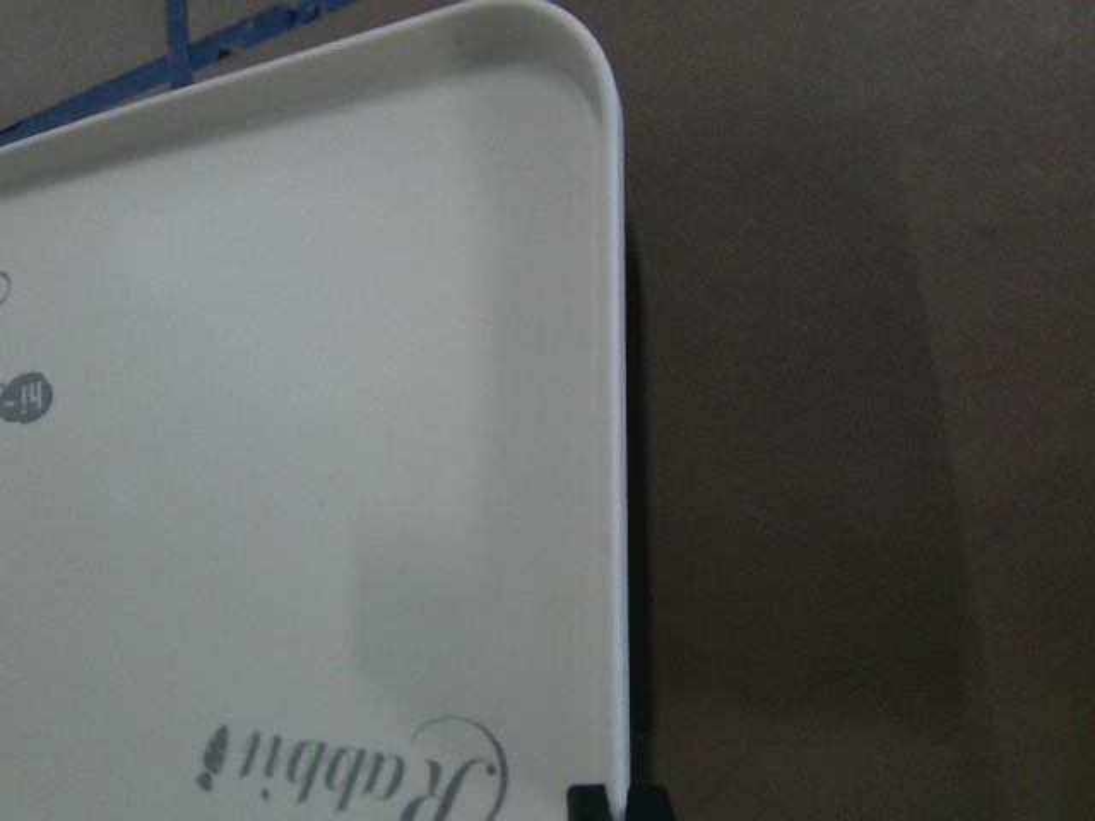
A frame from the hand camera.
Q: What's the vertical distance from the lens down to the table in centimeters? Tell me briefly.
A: The camera is at 19.2 centimetres.
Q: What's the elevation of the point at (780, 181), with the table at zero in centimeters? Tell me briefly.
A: Its height is 0.0 centimetres.
